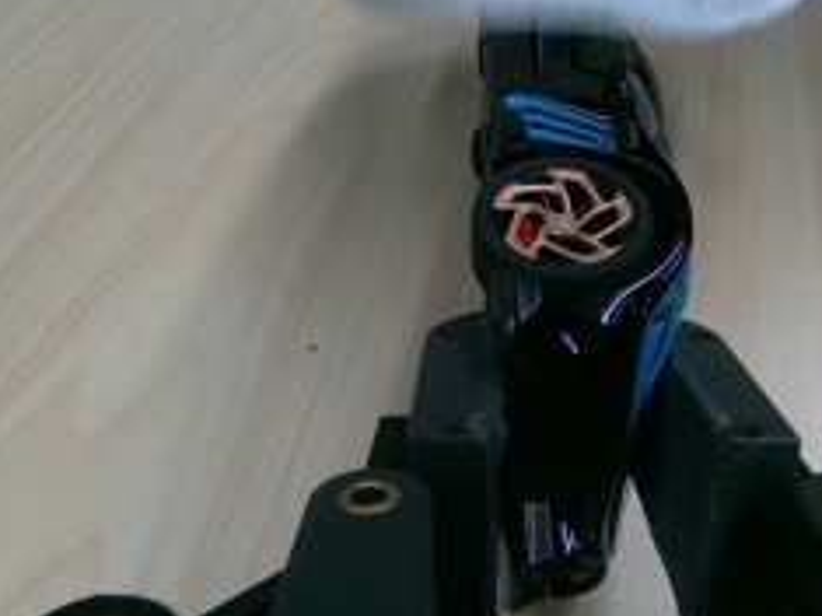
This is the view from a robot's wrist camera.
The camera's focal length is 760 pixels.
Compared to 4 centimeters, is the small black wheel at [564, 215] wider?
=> no
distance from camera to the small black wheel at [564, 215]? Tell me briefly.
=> Close to 7.7 centimeters.
